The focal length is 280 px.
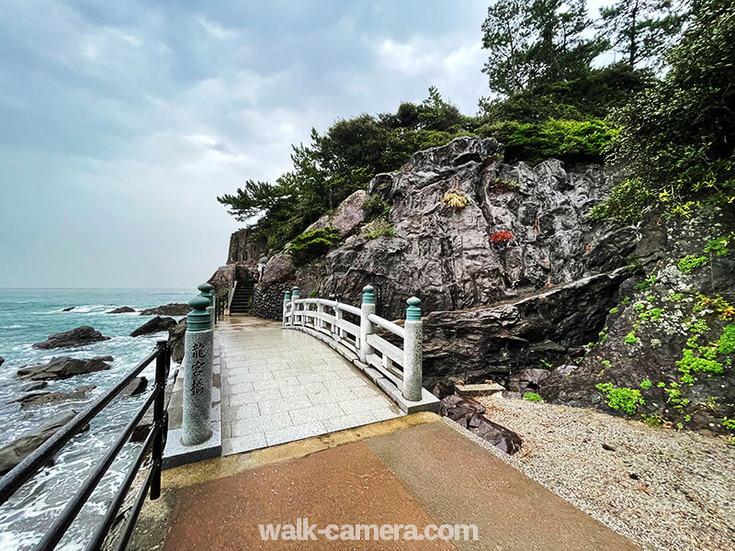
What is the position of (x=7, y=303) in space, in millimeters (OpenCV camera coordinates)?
(-62641, 4880, 49406)

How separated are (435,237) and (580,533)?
886 centimetres

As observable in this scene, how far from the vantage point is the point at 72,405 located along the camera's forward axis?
7965 millimetres

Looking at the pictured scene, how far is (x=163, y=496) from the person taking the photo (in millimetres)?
2115

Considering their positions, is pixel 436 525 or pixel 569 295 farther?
pixel 569 295

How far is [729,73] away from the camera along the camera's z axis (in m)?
4.42

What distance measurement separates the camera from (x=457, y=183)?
35.7 ft

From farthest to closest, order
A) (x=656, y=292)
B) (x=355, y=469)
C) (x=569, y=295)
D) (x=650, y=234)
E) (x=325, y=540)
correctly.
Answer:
1. (x=569, y=295)
2. (x=650, y=234)
3. (x=656, y=292)
4. (x=355, y=469)
5. (x=325, y=540)

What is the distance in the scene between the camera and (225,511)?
2004 millimetres

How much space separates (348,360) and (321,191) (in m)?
12.4

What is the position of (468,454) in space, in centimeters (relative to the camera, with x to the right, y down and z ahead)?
(93, 166, 263)

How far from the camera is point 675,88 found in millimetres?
4965

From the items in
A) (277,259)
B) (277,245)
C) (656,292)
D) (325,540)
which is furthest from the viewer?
(277,245)

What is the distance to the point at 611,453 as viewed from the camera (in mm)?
3359

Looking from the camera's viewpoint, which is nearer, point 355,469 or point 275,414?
point 355,469

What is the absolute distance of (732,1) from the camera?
430 cm

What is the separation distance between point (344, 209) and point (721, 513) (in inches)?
488

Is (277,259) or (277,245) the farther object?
(277,245)

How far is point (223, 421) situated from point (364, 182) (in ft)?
44.1

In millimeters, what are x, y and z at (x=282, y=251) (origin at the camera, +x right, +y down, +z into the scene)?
(-4533, -1299, 15133)

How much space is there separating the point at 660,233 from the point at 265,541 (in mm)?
8063

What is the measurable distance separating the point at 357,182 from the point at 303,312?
29.1 ft

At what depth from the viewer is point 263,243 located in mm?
24766
